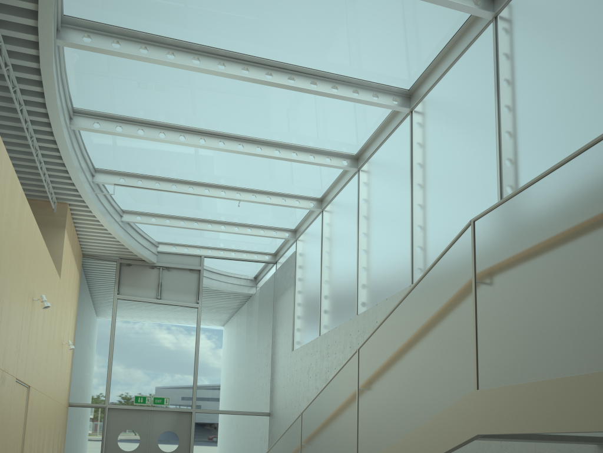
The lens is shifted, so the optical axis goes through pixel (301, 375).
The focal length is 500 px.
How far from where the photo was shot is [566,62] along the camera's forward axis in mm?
4390

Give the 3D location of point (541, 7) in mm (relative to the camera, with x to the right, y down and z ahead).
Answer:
(2265, -3473, 4723)

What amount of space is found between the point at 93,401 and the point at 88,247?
350 cm

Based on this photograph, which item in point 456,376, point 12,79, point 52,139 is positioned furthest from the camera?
point 52,139

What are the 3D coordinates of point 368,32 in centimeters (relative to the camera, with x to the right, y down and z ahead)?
(78, -399, 582)

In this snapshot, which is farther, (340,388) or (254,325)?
(254,325)

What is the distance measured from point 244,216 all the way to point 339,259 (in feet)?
9.71

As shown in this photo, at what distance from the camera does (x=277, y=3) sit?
537cm

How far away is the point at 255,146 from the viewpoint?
800 centimetres

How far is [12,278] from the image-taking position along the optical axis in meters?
5.49

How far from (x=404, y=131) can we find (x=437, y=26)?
4.76ft

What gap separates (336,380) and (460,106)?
12.2ft

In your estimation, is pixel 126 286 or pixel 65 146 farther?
pixel 126 286

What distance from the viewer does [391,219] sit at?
7.31 metres

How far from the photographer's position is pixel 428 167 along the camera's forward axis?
6.42 meters

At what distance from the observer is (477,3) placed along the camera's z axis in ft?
17.5

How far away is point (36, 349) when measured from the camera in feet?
23.3

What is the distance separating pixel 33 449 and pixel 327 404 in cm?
502

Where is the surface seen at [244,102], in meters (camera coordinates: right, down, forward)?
(-0.80, -3.85, 7.03)

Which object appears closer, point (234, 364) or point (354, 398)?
point (354, 398)

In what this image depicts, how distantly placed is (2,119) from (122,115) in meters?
1.56

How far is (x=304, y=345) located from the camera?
10.6 meters

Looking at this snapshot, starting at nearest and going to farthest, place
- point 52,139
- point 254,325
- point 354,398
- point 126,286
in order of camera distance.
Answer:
point 354,398, point 52,139, point 126,286, point 254,325
